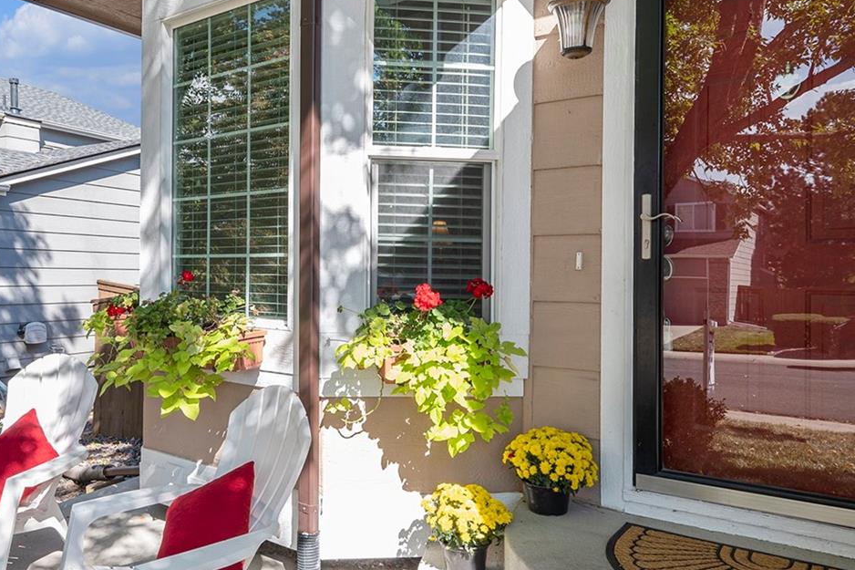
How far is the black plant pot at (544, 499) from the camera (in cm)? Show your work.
Endpoints: (523, 492), (570, 501)
Physical span ≈ 19.5 cm
Span in the image = √((570 - 523)² + (501 - 492)²) = 48 px
Focal length ≈ 700 px
Distance from the camera = focal length × physical span / span in the image = 700 × 19.5 / 48 = 284.4 cm
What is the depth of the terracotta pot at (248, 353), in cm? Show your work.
Endpoints: (256, 329), (246, 371)
Physical span ≈ 19.8 cm
Span in the image = √((256 - 246)² + (371 - 329)²) = 43 px
Distance from the camera = focal length × physical span / span in the image = 700 × 19.8 / 43 = 322.3 cm
